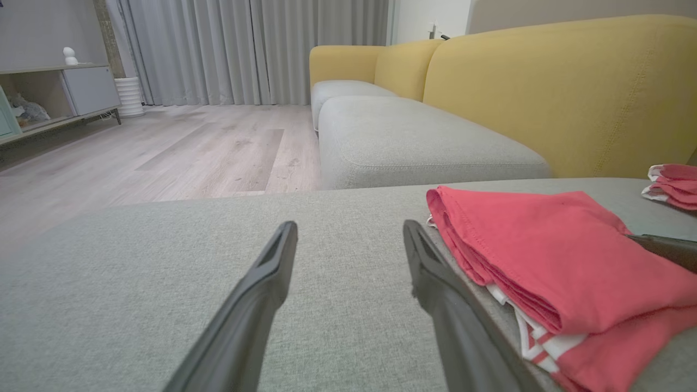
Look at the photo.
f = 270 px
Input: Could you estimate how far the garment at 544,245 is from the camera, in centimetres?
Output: ~20.1 centimetres.
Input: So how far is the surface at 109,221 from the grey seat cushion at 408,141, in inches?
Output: ~23.2 inches.
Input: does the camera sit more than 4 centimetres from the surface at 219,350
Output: Yes.
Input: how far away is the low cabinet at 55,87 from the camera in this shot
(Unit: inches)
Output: ~66.9 inches.
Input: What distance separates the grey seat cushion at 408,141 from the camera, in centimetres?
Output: ~66.0 centimetres.
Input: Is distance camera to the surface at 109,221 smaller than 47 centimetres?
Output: Yes.
